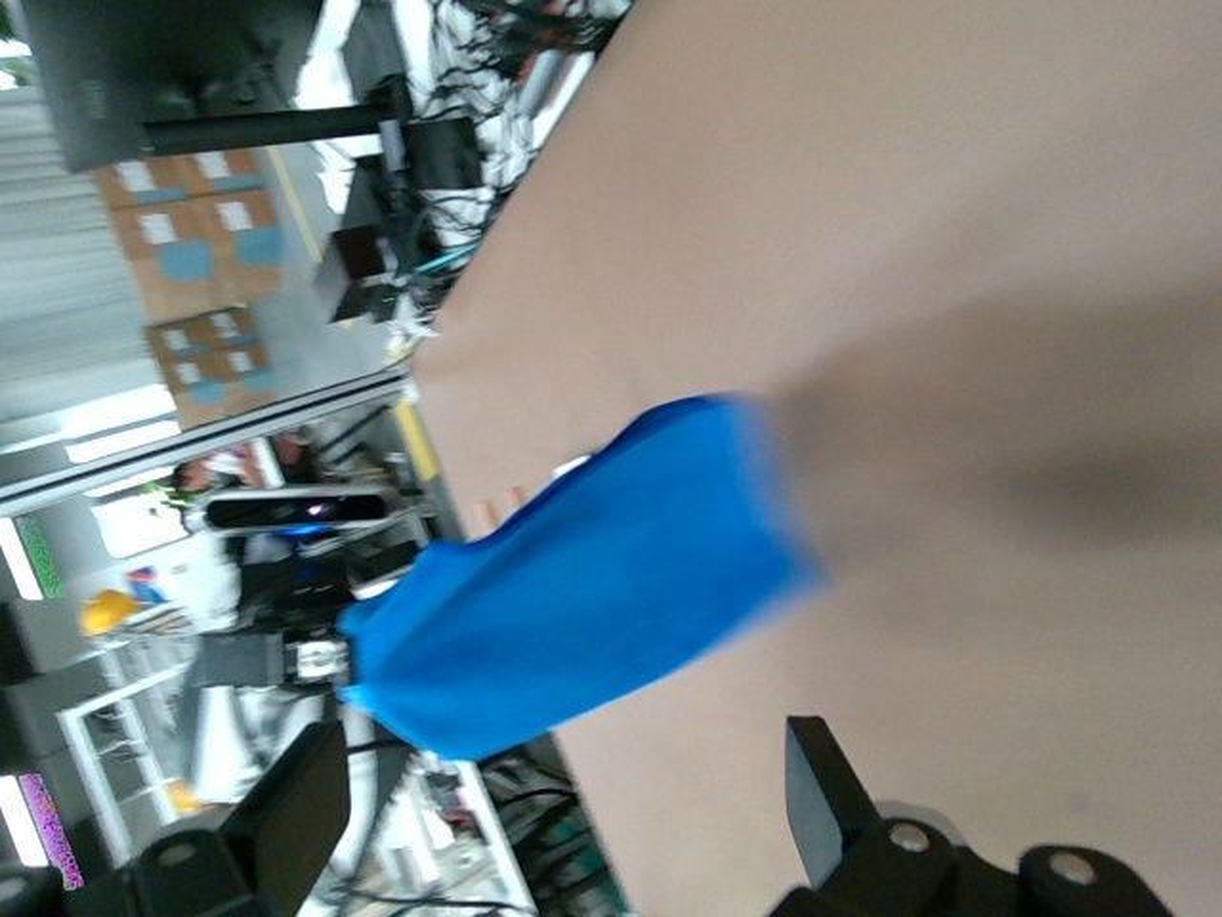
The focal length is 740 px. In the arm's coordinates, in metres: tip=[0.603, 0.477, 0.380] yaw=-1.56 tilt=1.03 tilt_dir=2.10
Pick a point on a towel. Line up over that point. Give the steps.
Towel: at (573, 602)
Where the gripper would land: (1211, 354)
Gap right in the image: about -0.131 m
Gap up in the image: about -0.104 m
Image right, in the arm's axes = (cos(yaw), sin(yaw)) = (cos(-1.56), sin(-1.56)) = (0.011, -1.000)
Image up, in the arm's axes = (-sin(yaw), cos(yaw)) = (1.000, 0.011)
Move = gap right * image right + gap up * image up = -0.131 * (0.011, -1.000) + (-0.104) * (1.000, 0.011) = (-0.105, 0.130) m
Goal = tip + move = (0.603, 0.477) + (-0.105, 0.130) = (0.498, 0.607) m
Distance to move = sqrt((-0.105)^2 + 0.130^2) = 0.167 m
Already lined up (within 0.02 m)? 0.167 >= 0.02, so no
